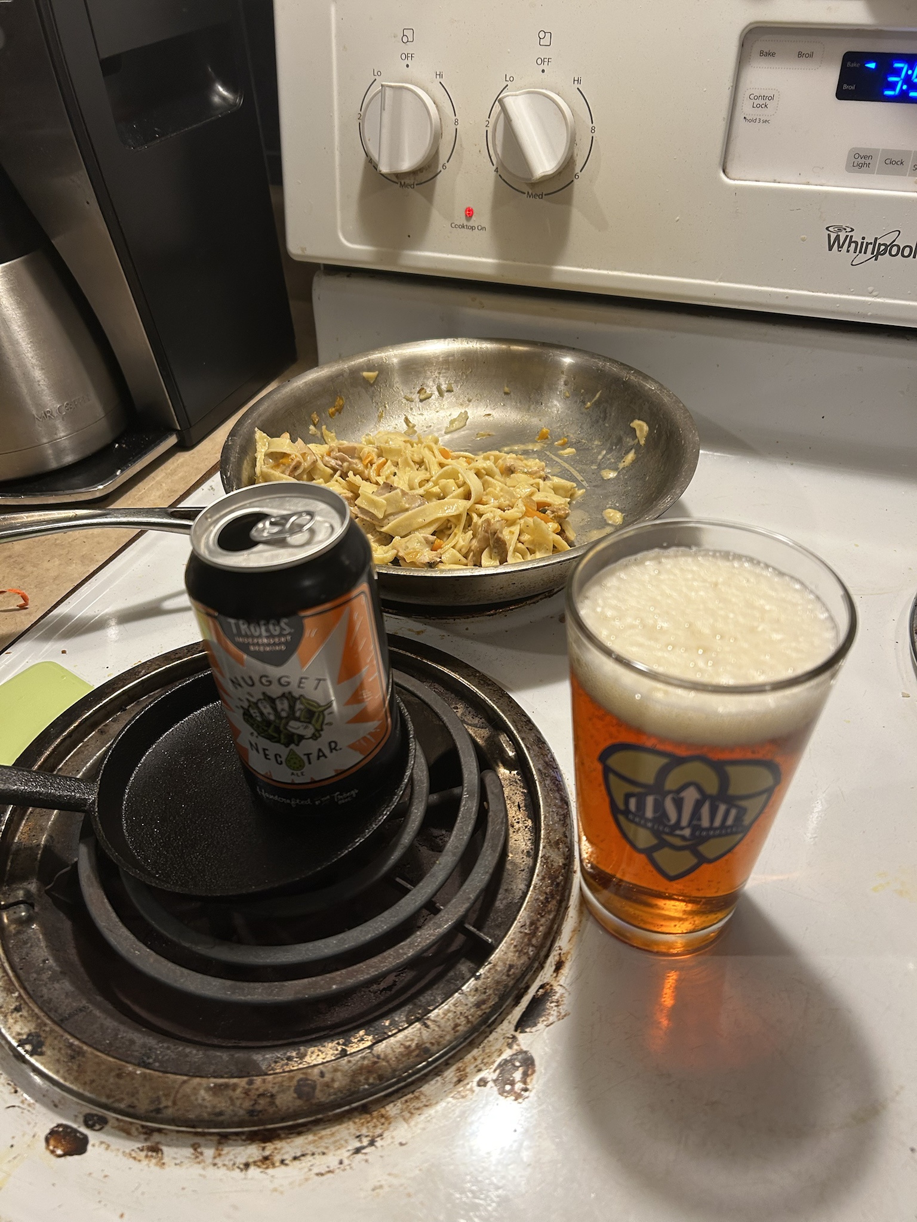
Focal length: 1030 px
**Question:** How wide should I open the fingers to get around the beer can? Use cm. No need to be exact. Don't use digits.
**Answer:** six centimetres

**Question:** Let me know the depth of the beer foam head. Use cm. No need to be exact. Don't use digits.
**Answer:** thirty-four centimetres

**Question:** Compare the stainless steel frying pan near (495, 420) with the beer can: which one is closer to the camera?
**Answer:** the beer can

